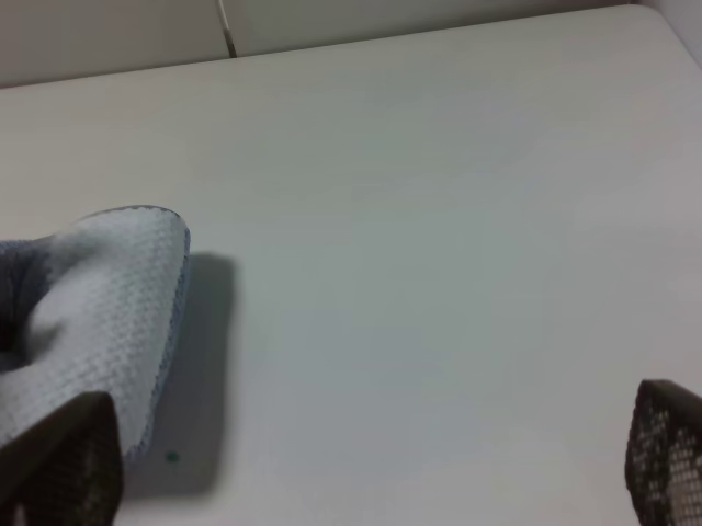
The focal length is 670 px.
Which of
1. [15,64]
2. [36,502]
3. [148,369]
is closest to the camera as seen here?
[36,502]

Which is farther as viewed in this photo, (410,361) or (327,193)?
(327,193)

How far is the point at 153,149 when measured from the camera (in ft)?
1.907

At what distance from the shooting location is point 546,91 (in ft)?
1.936

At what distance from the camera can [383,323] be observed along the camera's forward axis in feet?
1.461

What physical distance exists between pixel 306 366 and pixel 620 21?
1.540 ft

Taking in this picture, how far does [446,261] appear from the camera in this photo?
18.71 inches

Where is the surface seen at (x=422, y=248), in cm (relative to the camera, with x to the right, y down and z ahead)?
(5.0, -1.2, 48.5)

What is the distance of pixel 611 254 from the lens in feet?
1.535

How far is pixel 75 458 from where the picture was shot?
0.106 metres

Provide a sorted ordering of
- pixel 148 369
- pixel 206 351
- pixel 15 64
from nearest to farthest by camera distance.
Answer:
pixel 148 369, pixel 206 351, pixel 15 64

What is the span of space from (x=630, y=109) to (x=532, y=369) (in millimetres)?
276

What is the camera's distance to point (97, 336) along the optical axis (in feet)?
1.223

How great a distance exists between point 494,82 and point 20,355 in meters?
0.441

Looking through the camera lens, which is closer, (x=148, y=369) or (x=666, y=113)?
(x=148, y=369)

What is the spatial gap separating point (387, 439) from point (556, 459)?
0.095 m

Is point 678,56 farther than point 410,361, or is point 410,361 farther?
point 678,56

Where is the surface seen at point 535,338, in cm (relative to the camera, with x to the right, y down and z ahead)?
(11.6, 4.7, 42.9)

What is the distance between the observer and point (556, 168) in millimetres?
527

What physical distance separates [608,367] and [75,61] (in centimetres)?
55.3

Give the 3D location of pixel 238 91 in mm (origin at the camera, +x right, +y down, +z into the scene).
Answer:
(-108, -162, 626)

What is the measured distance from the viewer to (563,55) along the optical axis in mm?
621

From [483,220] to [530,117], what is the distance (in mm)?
128
